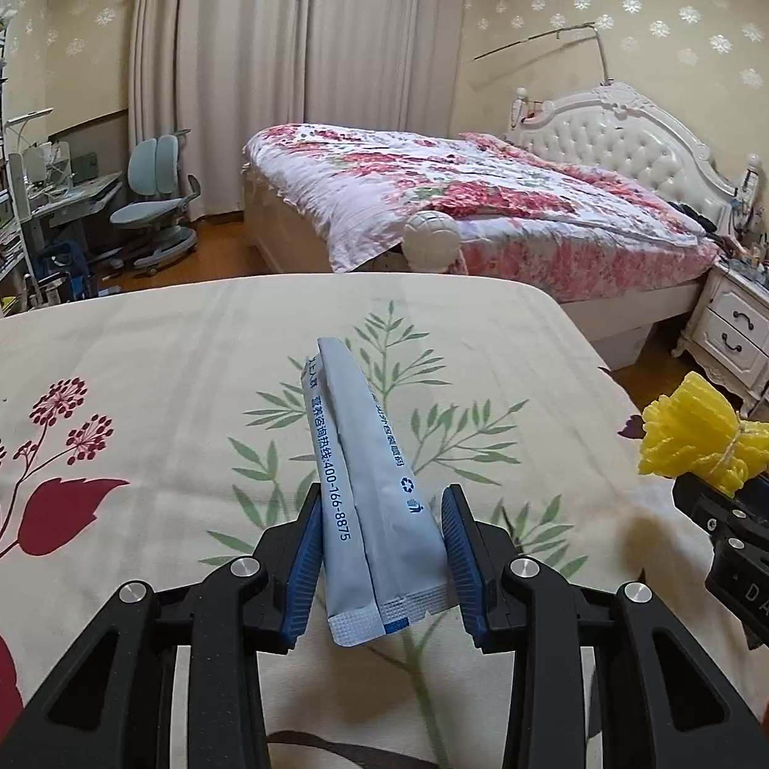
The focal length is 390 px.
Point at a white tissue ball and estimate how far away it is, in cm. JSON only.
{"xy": [432, 242], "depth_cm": 53.9}
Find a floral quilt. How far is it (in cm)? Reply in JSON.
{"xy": [570, 231], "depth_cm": 73.3}
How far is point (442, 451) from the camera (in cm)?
20.8
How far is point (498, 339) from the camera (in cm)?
29.7
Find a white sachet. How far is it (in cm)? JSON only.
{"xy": [401, 537], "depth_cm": 10.3}
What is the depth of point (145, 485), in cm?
17.2
